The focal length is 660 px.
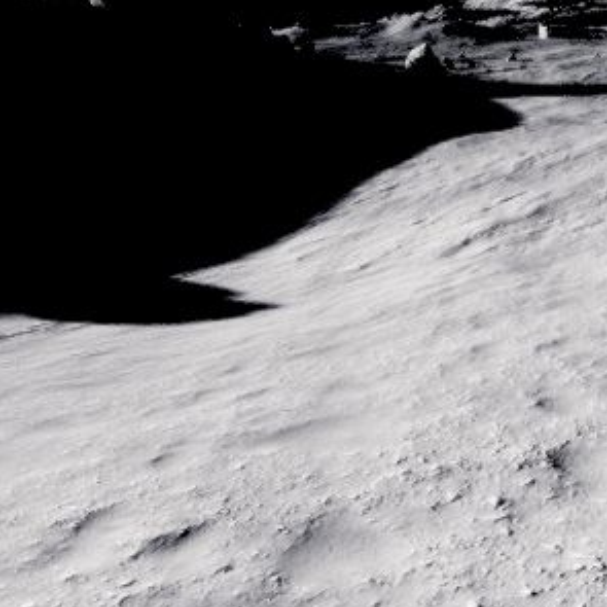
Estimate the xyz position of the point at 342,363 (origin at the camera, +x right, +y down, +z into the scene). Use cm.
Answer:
(64, 97, 1030)

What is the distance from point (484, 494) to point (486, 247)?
14.6 metres

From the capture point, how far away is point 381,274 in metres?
19.2

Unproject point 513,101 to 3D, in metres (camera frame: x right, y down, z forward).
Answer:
(18.79, -17.34, 60.88)

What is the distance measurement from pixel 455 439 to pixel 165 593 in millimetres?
3132

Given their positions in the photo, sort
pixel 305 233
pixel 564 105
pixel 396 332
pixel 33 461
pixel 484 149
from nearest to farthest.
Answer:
1. pixel 33 461
2. pixel 396 332
3. pixel 305 233
4. pixel 484 149
5. pixel 564 105

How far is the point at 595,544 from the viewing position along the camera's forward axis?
3937 millimetres

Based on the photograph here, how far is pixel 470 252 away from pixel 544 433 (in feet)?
44.2

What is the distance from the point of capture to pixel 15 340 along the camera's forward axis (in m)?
18.4

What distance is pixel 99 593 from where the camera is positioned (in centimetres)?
446

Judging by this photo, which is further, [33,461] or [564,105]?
[564,105]

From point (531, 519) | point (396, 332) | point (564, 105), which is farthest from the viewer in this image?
point (564, 105)

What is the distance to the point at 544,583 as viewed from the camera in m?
3.65

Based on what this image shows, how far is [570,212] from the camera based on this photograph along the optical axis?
66.4ft

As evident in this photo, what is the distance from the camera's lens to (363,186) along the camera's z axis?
3631 cm

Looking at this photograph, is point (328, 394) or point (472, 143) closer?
point (328, 394)

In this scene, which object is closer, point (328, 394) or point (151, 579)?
point (151, 579)

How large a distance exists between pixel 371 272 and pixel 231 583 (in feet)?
53.1

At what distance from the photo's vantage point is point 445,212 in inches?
1034

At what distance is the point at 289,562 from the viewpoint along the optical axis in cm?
448

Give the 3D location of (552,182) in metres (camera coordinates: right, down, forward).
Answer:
(9.75, -4.58, 26.09)

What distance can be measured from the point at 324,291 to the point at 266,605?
586 inches

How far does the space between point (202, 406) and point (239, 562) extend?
15.1 ft
